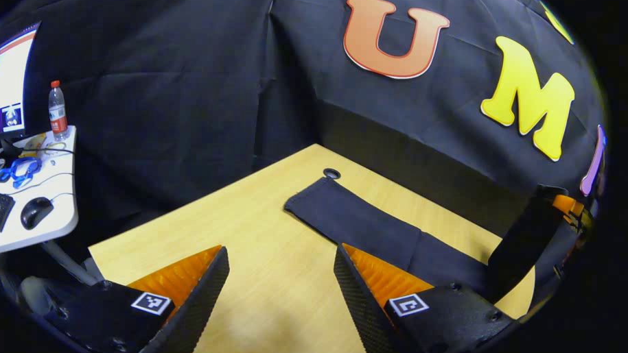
Pixel (359, 321) lies at roughly 8.9 centimeters from the camera.
Pixel (376, 298) lies at roughly 8.6 centimeters from the camera.
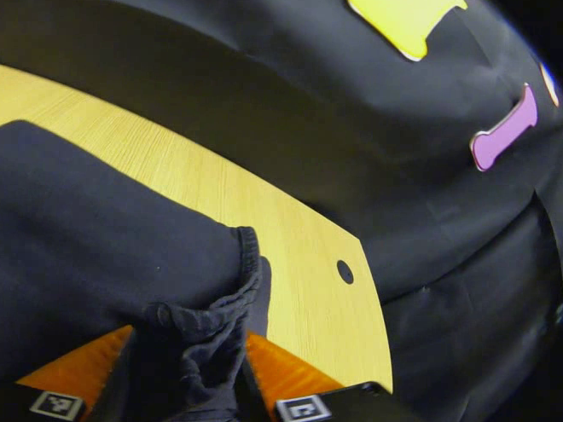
Pixel (195, 53) lies at roughly 28.3 centimeters from the camera.
Pixel (356, 58) lies at roughly 32.2 centimeters from the camera.
